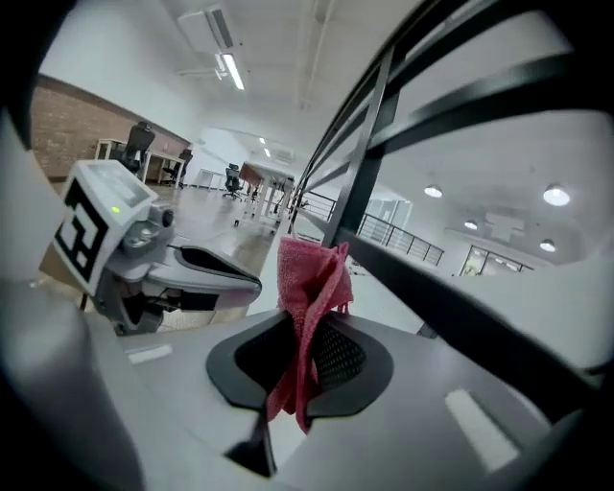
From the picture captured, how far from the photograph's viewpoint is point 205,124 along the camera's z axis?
128.18 inches

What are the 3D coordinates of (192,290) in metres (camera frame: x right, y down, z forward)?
(-0.096, 0.043, 0.100)

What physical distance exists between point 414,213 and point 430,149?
2.465m

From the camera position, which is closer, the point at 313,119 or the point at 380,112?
the point at 380,112

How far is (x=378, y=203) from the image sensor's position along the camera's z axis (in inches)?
258.78

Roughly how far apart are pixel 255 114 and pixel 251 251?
429.5 centimetres

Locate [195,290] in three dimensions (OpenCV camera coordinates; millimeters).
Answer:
(-94, 44, 102)

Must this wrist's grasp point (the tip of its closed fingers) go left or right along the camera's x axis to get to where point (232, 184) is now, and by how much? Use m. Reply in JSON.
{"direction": "left", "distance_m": 2.136}

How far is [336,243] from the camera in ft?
0.806

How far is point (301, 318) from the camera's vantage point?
95mm

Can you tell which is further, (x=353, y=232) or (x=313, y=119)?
(x=313, y=119)

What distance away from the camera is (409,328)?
1.143m

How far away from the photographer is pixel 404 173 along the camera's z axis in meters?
3.706

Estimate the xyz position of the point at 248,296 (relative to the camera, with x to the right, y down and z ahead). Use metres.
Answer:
(-0.059, 0.060, 0.138)

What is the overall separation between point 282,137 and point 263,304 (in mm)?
4539

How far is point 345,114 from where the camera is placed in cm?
50.7

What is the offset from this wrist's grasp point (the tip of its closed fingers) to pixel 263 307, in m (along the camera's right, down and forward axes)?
(-0.137, 0.177, 0.342)

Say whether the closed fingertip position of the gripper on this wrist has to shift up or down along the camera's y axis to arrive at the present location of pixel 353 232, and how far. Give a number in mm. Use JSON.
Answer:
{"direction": "up", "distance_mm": 64}

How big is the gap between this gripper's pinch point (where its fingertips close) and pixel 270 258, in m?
0.770

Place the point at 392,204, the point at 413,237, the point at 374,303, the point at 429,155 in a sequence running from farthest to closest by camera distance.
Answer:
1. the point at 392,204
2. the point at 413,237
3. the point at 429,155
4. the point at 374,303

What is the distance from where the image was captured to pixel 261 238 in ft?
4.803

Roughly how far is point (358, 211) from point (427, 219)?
6.360 metres

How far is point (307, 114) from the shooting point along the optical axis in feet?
10.407

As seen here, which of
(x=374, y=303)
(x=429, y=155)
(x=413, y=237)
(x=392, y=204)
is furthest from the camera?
(x=392, y=204)

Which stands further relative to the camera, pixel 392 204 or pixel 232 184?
pixel 392 204

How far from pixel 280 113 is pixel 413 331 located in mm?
5114

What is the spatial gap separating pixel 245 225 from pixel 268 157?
662.3 centimetres
